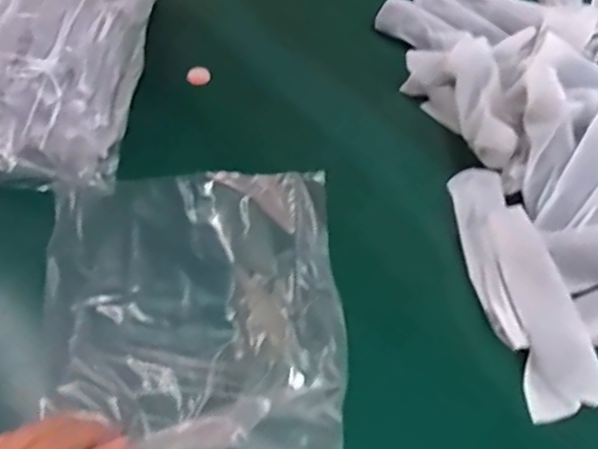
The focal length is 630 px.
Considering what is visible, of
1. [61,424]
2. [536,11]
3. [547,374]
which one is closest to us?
[61,424]

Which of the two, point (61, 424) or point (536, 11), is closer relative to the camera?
point (61, 424)

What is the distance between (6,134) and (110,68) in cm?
10.7

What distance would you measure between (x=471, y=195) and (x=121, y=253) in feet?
1.003

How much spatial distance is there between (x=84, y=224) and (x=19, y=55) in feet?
0.493

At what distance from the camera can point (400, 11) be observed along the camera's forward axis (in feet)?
2.217

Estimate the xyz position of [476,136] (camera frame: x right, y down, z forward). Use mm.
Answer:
(163, -82, 582)

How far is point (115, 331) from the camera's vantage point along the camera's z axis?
500 mm

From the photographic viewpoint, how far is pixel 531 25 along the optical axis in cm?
66.7

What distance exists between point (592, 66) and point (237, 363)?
1.405 feet

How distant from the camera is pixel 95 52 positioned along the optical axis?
0.508m

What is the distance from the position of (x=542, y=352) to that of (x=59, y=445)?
0.348 m

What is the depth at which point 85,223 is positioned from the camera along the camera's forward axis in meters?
0.537

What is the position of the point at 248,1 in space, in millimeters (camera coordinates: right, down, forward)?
(-64, -280, 761)

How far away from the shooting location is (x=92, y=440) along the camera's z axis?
41.9 centimetres

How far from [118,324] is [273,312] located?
12.3 centimetres

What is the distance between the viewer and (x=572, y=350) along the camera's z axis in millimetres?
478

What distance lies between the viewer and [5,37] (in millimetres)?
479

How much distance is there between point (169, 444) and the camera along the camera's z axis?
1.388 feet

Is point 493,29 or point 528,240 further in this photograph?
point 493,29

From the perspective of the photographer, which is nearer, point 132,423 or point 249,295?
point 132,423

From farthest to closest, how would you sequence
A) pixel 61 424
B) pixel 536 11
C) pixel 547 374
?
pixel 536 11
pixel 547 374
pixel 61 424

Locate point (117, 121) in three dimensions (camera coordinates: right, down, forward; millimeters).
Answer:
(-169, -96, 569)
